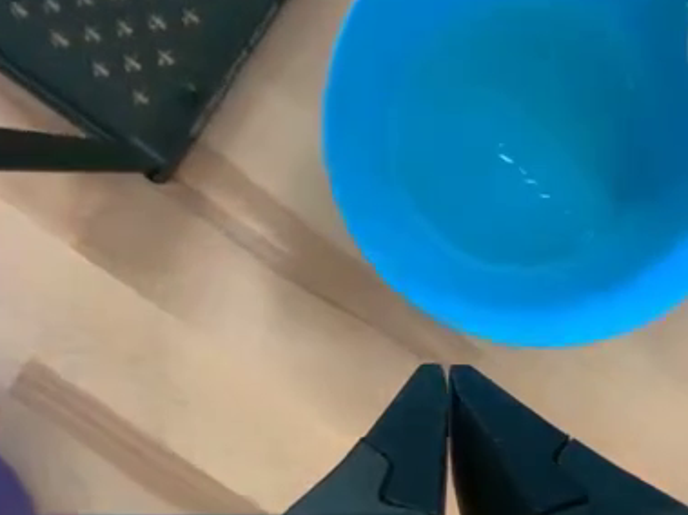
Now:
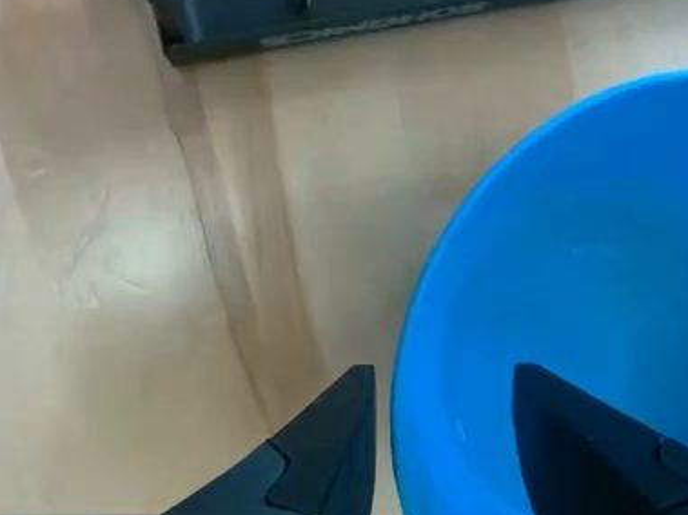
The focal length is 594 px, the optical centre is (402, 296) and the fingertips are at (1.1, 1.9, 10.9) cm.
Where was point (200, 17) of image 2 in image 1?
[157, 150]
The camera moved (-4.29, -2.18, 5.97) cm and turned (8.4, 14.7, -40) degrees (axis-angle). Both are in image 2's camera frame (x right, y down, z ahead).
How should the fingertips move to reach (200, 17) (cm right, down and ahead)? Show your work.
In image 1: (157, 150)
Lens distortion: small
With the camera's turn undone = (157, 150) rotated by (-8.4, -14.7, 40) degrees = (127, 38)
Parallax in x = 127 - 200 = -73 px
Pixels from centre = 127 - 402 = -275 px
Depth = (focal length * move right - pixels from centre * move ahead) / parallax = (594 * (-4.29) - (-275) * 5.97) / (-73) = (-2548.26 - (-1641.75)) / (-73) = -906.51 / (-73) = 12.4 cm
Right of the camera = (x - centre x) * depth / focal length = (200 - 402) * 12.4 / 594 = -4.2 cm
Down from the camera = (y - centre y) * depth / focal length = (17 - 296) * 12.4 / 594 = -5.8 cm
From the fingertips = (right, down, depth) - fingertips = (-4.2, -5.8, 12.4) - (1.1, 1.9, 10.9) = (-5.3, -7.7, 1.5) cm
If I closed now, would that point be between the fingertips? no
